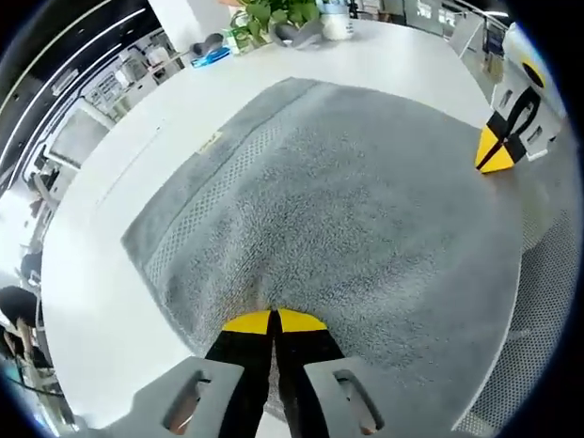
1. Is the gray towel near 337,198 less than 3 inches from the camera? Return a boolean.
false
2. What's the additional depth of the spot at pixel 237,165 compared with the spot at pixel 229,314? Roughly is fine.
3 inches
3. What distance separates the spot at pixel 153,130 from the camera? Roughly is fine.
13 inches
4. Estimate the distance that separates the spot at pixel 237,152 and the gray towel near 337,198. Roughly is fine.
5 inches
5. closer to camera: the spot at pixel 237,152 or the spot at pixel 388,73?
the spot at pixel 237,152
